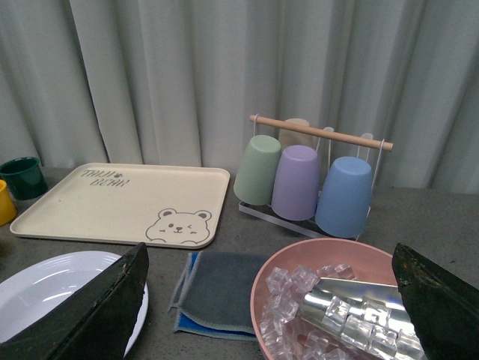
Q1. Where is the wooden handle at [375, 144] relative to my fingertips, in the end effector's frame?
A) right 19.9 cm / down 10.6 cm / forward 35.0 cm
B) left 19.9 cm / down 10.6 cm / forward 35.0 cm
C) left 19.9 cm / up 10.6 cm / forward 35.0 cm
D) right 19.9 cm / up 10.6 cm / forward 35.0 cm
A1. A) right 19.9 cm / down 10.6 cm / forward 35.0 cm

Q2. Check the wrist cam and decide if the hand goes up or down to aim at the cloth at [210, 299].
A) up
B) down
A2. B) down

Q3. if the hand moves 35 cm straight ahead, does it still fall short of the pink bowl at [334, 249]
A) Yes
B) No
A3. B) No

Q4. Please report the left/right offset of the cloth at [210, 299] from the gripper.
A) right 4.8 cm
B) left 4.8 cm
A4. B) left 4.8 cm

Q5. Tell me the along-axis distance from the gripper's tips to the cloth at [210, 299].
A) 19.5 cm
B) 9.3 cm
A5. A) 19.5 cm

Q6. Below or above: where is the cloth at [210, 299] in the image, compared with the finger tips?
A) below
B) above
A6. A) below

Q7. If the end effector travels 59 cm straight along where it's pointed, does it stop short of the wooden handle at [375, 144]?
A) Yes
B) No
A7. B) No

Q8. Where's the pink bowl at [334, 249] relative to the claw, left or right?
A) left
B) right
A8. B) right

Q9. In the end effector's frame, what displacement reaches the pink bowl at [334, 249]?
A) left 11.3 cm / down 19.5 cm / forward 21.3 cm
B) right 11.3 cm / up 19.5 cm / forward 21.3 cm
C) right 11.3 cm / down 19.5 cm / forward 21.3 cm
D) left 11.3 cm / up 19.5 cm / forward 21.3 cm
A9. C) right 11.3 cm / down 19.5 cm / forward 21.3 cm

